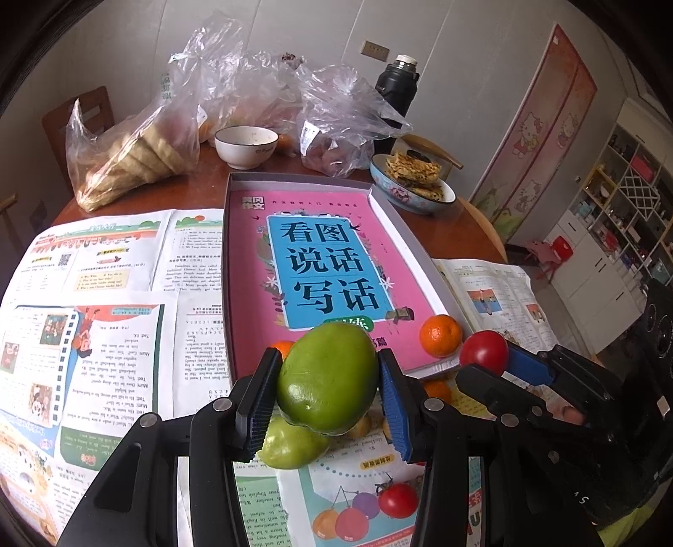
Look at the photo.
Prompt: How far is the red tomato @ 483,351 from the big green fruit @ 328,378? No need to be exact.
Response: about 3 in

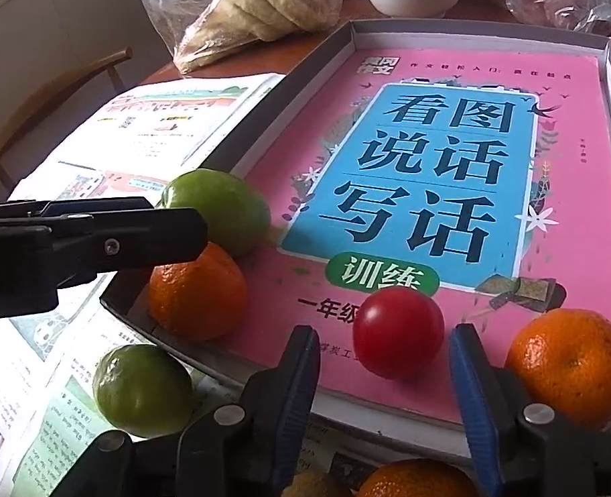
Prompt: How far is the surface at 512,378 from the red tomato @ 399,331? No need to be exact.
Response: about 2 in

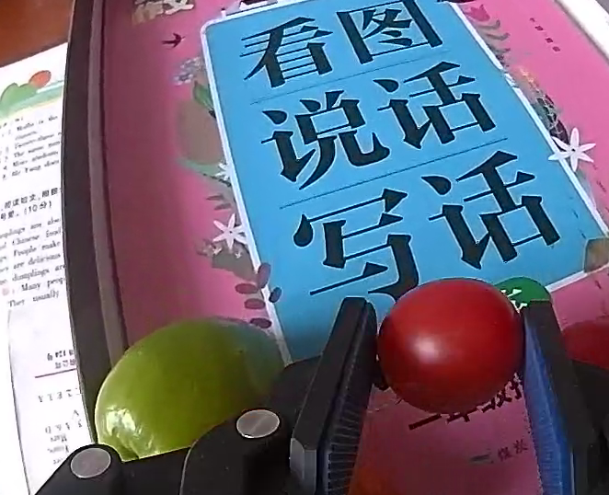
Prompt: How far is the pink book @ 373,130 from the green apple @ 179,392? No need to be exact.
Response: about 5 in

